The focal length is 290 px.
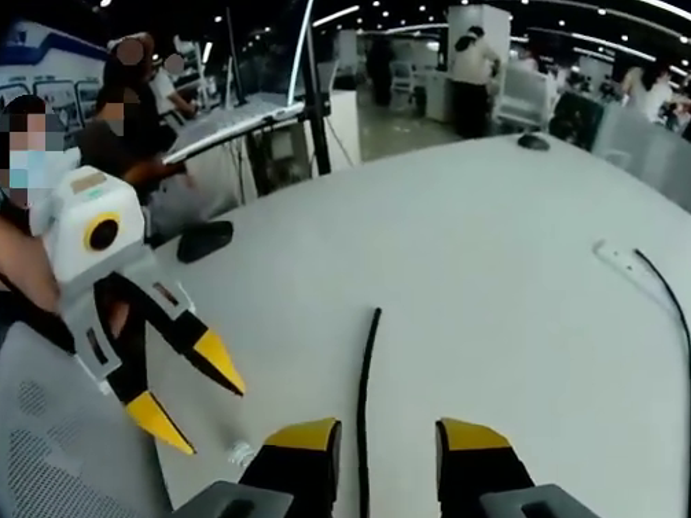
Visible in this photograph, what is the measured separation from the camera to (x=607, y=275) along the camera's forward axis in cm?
27.1

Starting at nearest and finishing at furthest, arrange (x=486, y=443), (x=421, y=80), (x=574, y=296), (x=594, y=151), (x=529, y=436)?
(x=486, y=443), (x=529, y=436), (x=574, y=296), (x=594, y=151), (x=421, y=80)

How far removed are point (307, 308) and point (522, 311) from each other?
22.7 centimetres

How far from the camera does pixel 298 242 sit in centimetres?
39.9

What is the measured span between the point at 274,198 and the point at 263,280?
22.5cm

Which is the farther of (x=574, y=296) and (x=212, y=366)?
(x=574, y=296)

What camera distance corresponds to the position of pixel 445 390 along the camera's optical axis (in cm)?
20.9

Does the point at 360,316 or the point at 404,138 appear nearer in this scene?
the point at 360,316

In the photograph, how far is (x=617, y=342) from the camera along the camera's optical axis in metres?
0.197

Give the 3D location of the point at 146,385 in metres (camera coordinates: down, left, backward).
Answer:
(0.133, 0.228, -0.247)

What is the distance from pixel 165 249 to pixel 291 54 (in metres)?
0.409

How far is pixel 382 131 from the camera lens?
3.206 metres

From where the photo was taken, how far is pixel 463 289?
293mm

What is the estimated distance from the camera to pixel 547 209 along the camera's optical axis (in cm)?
40.3

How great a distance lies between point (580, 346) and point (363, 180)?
1.455 feet

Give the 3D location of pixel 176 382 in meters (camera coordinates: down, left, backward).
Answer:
(0.121, 0.178, -0.243)

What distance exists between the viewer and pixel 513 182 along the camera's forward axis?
0.487 meters
